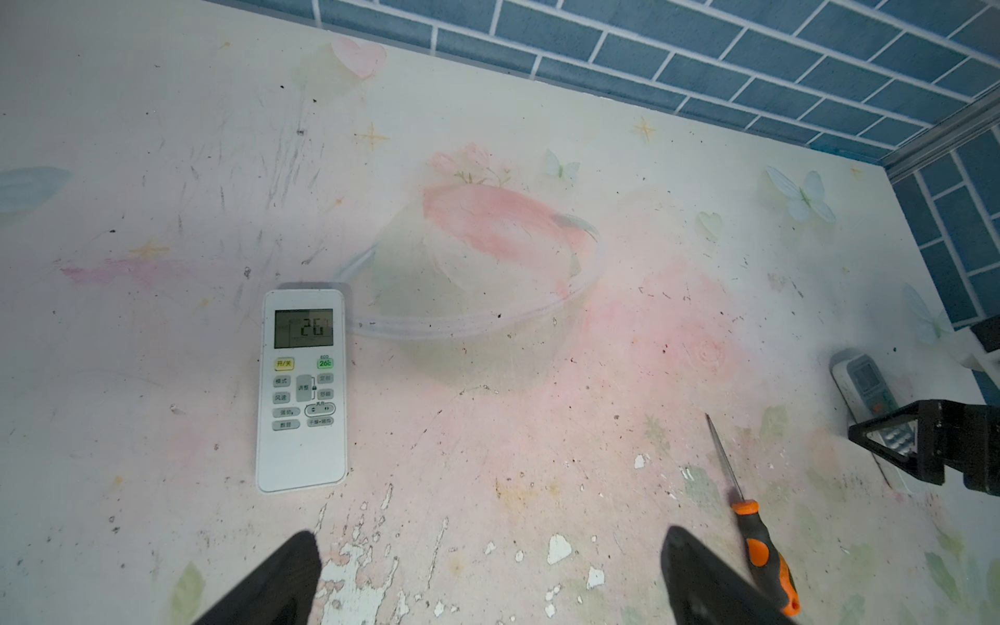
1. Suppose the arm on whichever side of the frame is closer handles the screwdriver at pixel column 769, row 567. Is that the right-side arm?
yes
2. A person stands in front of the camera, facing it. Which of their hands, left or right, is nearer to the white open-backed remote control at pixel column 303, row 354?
right
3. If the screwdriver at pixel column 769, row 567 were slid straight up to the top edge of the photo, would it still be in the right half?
yes
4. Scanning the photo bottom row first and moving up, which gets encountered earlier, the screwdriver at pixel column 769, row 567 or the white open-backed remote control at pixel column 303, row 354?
the screwdriver
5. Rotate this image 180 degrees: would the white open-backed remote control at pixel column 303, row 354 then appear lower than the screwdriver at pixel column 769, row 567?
yes
